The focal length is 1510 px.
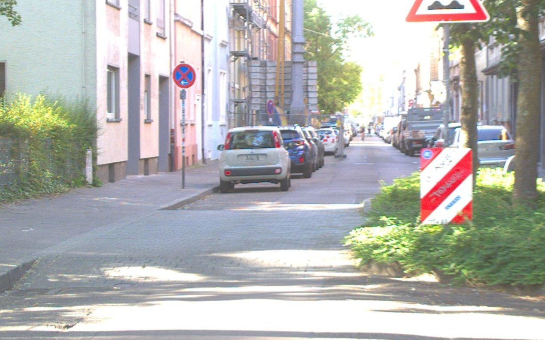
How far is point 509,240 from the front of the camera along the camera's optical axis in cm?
1440

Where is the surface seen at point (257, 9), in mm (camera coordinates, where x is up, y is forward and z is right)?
(6963, 65782, -642)

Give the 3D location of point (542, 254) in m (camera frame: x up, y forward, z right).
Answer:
(-0.76, 13.72, 2.44)

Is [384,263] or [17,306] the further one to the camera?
[384,263]

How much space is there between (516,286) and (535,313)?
0.93 meters

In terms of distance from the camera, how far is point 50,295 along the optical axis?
14.9 metres

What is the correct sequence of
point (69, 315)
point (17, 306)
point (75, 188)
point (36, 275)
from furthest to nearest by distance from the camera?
point (75, 188)
point (36, 275)
point (17, 306)
point (69, 315)

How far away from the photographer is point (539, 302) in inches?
524

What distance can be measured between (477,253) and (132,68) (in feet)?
78.2

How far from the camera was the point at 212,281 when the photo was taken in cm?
1536

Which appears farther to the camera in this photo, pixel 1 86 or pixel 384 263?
pixel 1 86

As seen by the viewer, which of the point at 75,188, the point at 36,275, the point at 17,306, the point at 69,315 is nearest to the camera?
the point at 69,315

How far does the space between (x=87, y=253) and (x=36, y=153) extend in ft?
33.8

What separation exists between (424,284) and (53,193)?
14.8m

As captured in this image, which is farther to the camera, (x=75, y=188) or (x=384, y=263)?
(x=75, y=188)

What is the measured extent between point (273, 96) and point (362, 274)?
2129 inches

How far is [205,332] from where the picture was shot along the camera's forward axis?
11.5 metres

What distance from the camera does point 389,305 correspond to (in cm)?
1303

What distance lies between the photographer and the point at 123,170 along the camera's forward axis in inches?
1433

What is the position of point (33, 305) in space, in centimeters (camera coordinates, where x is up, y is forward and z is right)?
(-125, 1396, -221)

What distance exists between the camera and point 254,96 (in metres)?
72.8

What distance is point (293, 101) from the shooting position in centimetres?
6906

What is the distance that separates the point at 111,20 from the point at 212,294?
20.5 m
